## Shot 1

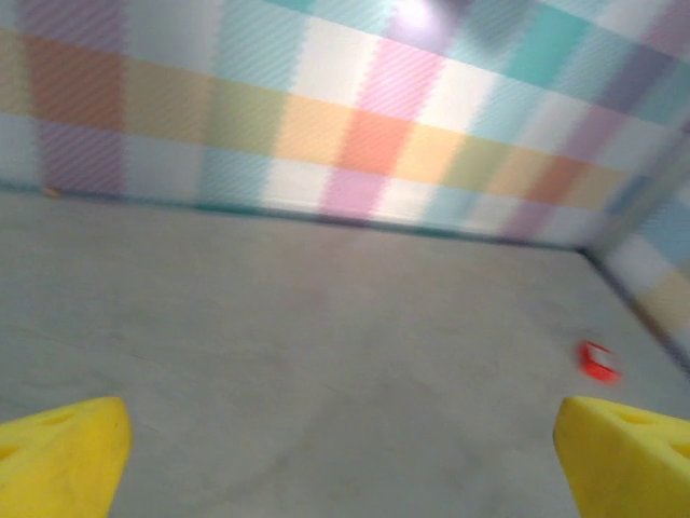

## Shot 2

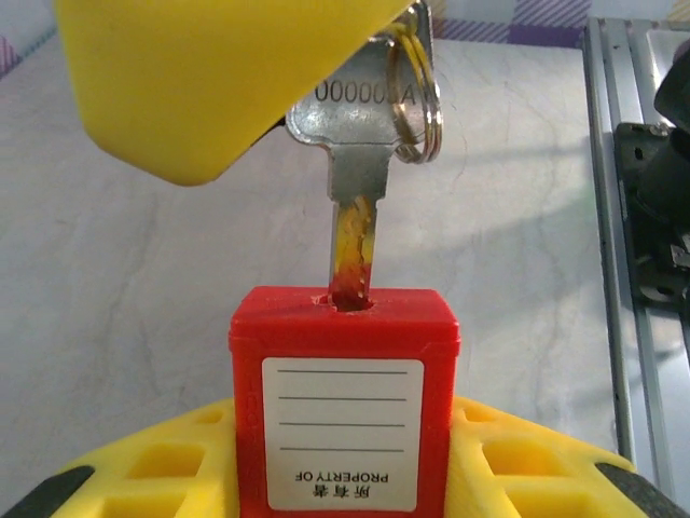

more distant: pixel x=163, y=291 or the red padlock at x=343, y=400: pixel x=163, y=291
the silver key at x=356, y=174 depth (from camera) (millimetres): 68
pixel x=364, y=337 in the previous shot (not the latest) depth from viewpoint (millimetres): 489
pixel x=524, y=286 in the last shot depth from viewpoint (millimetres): 319
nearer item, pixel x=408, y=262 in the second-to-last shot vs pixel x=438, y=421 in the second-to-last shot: pixel x=438, y=421 in the second-to-last shot
